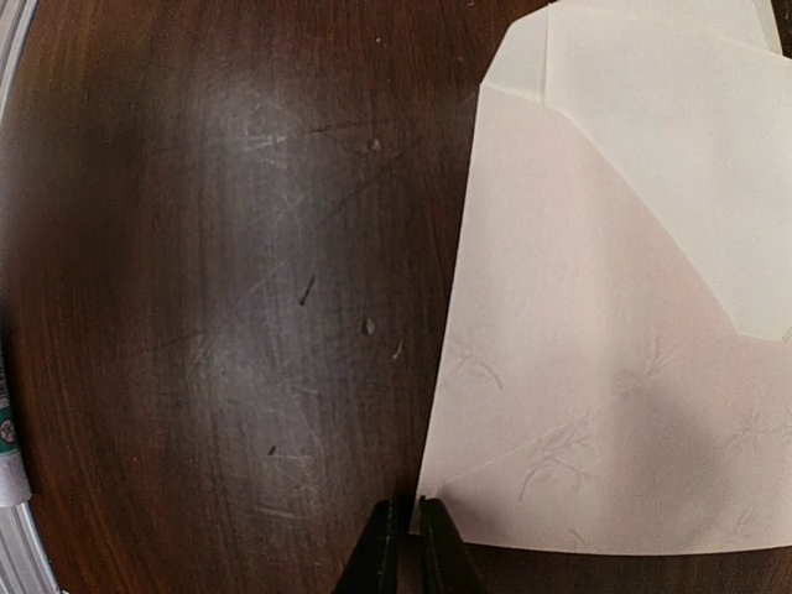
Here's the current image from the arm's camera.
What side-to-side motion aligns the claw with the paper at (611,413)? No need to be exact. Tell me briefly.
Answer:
For the paper at (611,413): 5 centimeters right.
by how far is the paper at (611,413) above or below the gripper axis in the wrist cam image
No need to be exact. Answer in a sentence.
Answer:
Move 3 centimeters up.
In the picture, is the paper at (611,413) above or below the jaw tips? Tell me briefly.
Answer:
The paper at (611,413) appears above the jaw tips in the picture.
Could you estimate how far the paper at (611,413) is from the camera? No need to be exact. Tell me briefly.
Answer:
Depth: 9 centimeters.
